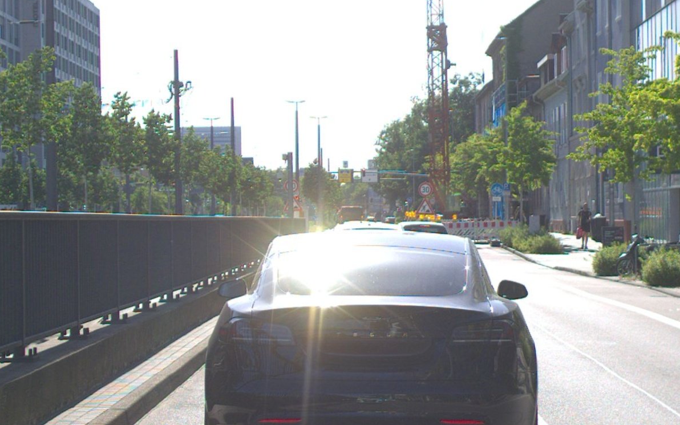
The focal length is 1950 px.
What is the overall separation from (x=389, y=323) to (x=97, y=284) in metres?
5.95

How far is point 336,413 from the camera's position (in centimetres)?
1033

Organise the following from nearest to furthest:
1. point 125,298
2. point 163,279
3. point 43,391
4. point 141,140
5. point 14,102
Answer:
point 43,391
point 125,298
point 163,279
point 14,102
point 141,140

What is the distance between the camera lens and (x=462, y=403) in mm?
10432

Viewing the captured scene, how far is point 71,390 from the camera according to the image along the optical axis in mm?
13429

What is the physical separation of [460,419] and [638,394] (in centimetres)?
707

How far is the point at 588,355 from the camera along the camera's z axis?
21424 mm

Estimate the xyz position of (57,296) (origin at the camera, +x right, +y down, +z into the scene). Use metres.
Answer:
(-2.04, 0.60, 14.19)

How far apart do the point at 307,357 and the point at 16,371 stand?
9.75ft

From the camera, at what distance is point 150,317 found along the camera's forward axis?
19.0 metres

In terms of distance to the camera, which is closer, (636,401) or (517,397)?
(517,397)

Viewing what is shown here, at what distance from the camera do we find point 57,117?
54566 millimetres

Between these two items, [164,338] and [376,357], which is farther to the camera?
[164,338]

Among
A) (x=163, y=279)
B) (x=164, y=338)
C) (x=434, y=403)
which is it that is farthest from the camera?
(x=163, y=279)

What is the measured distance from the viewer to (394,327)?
34.3 ft

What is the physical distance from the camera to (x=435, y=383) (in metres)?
10.4

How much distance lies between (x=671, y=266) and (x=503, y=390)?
34562 mm

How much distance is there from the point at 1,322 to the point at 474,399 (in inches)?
131

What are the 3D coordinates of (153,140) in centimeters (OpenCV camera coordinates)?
(-716, -275, 7544)

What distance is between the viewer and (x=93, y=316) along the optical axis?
1577 centimetres

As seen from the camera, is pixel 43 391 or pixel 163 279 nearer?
pixel 43 391

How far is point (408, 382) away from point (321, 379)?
18.4 inches

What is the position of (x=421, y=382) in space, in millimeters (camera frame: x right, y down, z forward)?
(438, 904, 10436)
